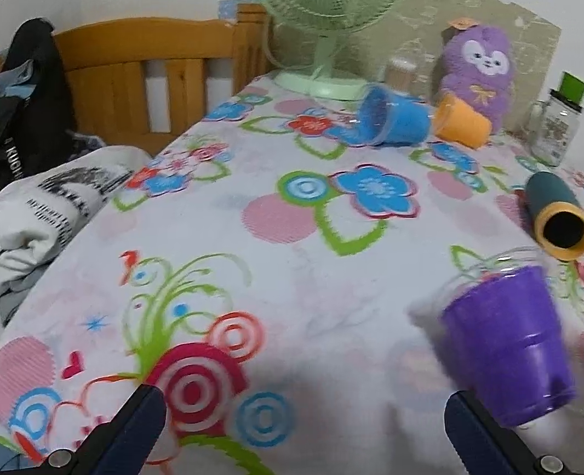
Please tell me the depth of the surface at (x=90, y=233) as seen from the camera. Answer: 22.8 centimeters
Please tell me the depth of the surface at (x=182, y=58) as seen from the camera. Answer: 63.8 centimeters
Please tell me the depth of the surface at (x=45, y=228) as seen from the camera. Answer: 33.0 centimeters
